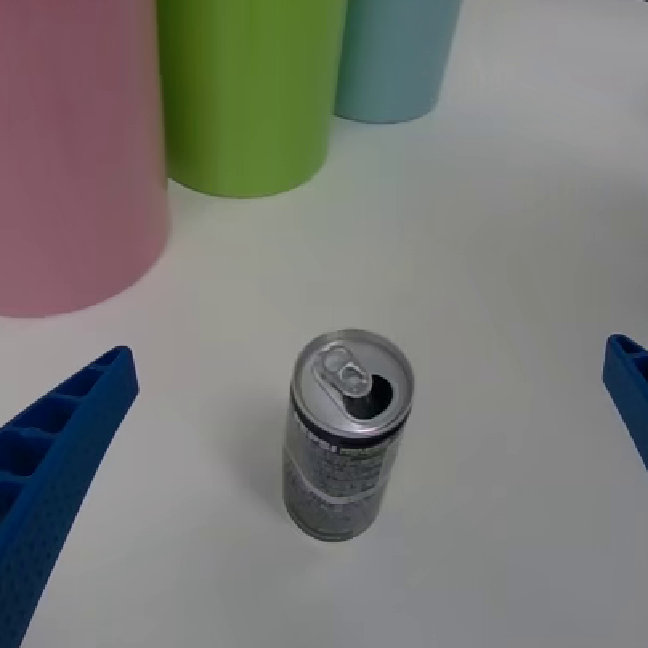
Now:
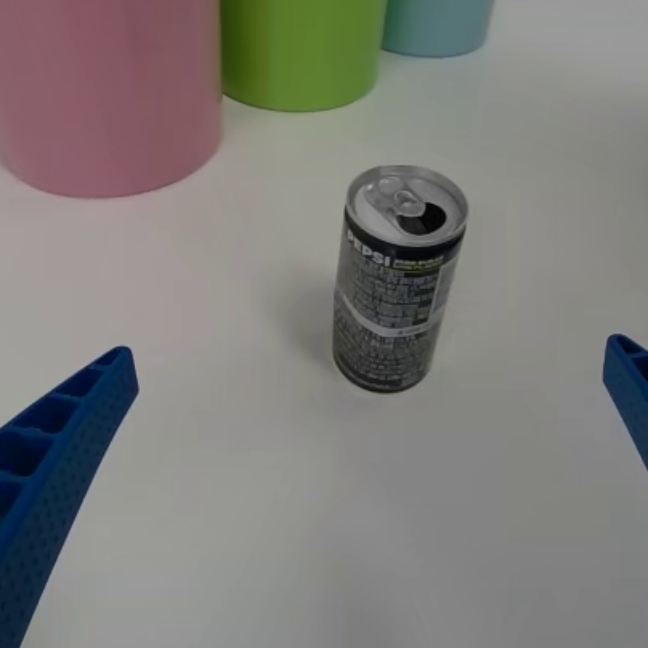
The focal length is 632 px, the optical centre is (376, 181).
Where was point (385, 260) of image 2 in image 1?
[332, 448]
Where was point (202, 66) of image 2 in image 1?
[145, 180]
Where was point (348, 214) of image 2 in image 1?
[294, 397]
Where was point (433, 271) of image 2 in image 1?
[380, 452]
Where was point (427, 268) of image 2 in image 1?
[374, 452]
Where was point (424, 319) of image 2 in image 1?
[372, 486]
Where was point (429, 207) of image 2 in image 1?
[376, 381]
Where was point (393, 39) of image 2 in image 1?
[345, 105]
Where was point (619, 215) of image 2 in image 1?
[567, 310]
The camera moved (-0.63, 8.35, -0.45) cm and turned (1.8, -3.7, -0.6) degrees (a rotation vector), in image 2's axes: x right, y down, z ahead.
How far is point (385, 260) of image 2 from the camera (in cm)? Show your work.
In image 1: (332, 448)
Lens distortion: small
Without the rotation = (332, 448) rotated by (-1.8, 3.7, 0.6) degrees = (370, 471)
Parallax in y = 471 − 260 = 211 px
Pixels from centre = 471 − 181 = 290 px
Depth = (focal length × move down − pixels from centre × move ahead) ÷ parallax = (632 × 8.35 − 290 × (-0.45)) ÷ 211 = (5277.2 − (-130.5)) ÷ 211 = 5407.7 ÷ 211 = 25.6 cm
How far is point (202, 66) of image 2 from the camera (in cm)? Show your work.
In image 1: (145, 180)
Lens distortion: small
Without the rotation = (145, 180) rotated by (-1.8, 3.7, 0.6) degrees = (190, 198)
Parallax in y = 198 − 66 = 132 px
Pixels from centre = 198 − 181 = 17 px
Depth = (focal length × move down − pixels from centre × move ahead) ÷ parallax = (632 × 8.35 − 17 × (-0.45)) ÷ 132 = (5277.2 − (-7.65)) ÷ 132 = 5284.85 ÷ 132 = 40.0 cm
